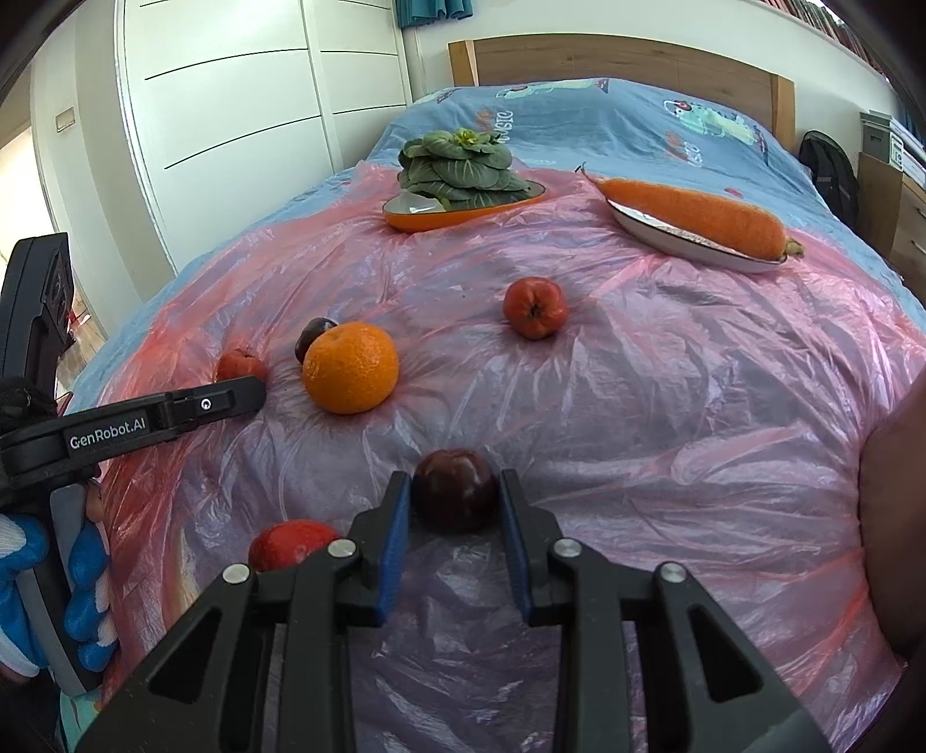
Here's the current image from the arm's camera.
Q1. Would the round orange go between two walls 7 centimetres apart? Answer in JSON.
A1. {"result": true}

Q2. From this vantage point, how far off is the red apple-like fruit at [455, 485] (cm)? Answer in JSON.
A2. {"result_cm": 10.8}

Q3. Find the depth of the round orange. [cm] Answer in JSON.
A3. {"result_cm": 14.6}

